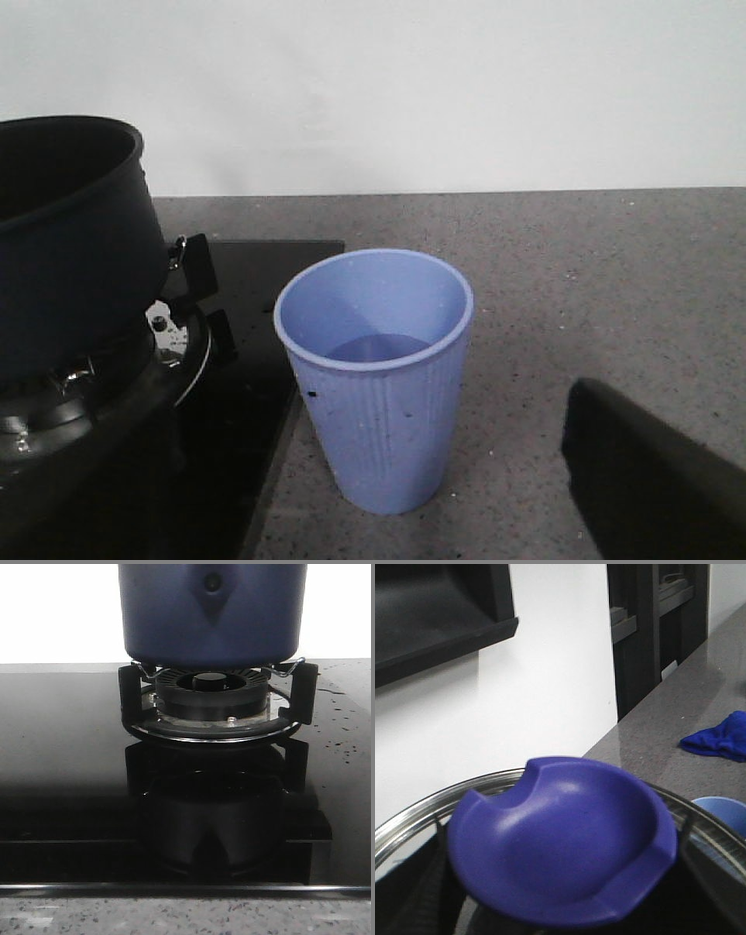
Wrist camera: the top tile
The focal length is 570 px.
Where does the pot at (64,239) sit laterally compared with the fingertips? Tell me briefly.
Estimate: 13.7 cm to the left.
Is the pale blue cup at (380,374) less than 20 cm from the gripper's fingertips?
yes
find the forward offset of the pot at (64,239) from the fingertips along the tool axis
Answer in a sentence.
The pot at (64,239) is 14.6 cm ahead.
